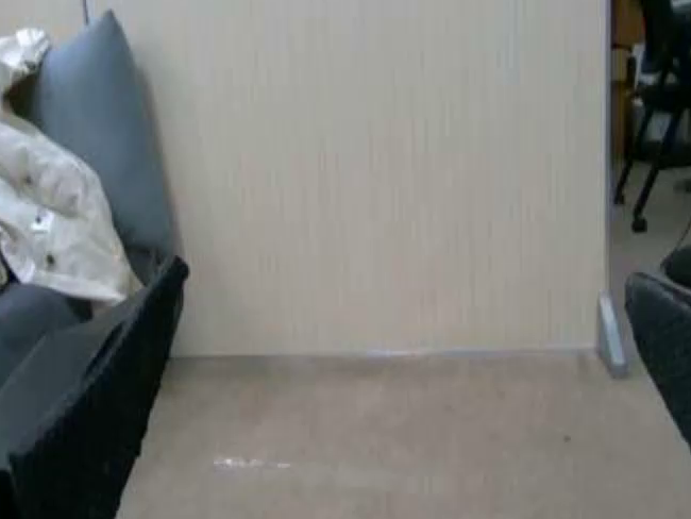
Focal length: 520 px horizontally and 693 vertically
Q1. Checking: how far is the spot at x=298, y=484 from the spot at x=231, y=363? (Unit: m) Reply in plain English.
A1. The actual distance between the spot at x=298, y=484 and the spot at x=231, y=363 is close to 0.553 metres.

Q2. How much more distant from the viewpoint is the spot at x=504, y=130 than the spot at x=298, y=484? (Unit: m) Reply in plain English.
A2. The depth of the spot at x=504, y=130 minus the depth of the spot at x=298, y=484 comes out to 0.253 metres.

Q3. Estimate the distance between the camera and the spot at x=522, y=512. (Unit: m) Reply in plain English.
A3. The camera is separated from the spot at x=522, y=512 by 0.804 metres.

